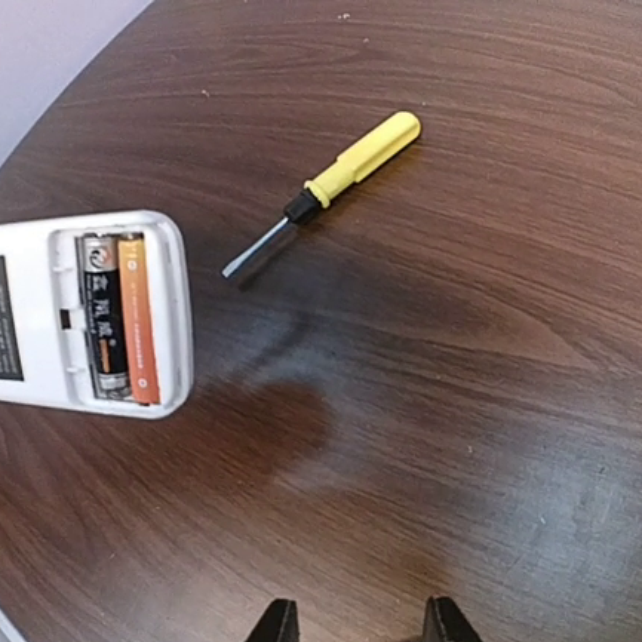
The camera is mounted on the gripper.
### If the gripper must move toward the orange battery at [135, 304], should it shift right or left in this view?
left

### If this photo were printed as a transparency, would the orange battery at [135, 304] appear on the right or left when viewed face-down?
right

